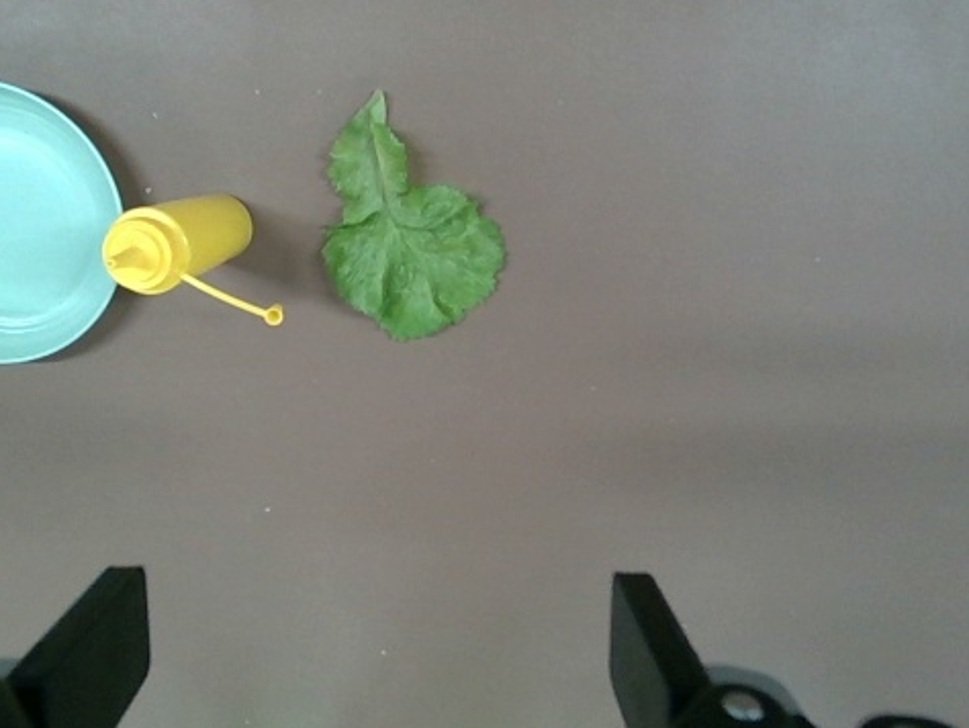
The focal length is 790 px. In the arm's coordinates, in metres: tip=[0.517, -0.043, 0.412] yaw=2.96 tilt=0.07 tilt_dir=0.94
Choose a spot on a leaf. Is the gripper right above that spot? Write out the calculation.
Leaf: pixel (413, 256)
Going straight down, the gripper lands at: (435, 282)
Gap right in the picture ≈ -0.016 m
Gap up in the picture ≈ 0.018 m
Picture right, in the arm's axes = (cos(yaw), sin(yaw)) = (cos(2.96), sin(2.96)) = (-0.984, 0.181)
Picture up, in the arm's axes = (-sin(yaw), cos(yaw)) = (-0.181, -0.984)
Move = gap right × picture right + gap up × picture up = -0.016 × (-0.984, 0.181) + 0.018 × (-0.181, -0.984) = (0.012, -0.021) m
New position = tip + move = (0.517, -0.043) + (0.012, -0.021) = (0.529, -0.064) m
Length of the move = √(0.012² + (-0.021)²) = 0.024 m
Lined up (within 0.02 m)? 0.024 ≥ 0.02, so no
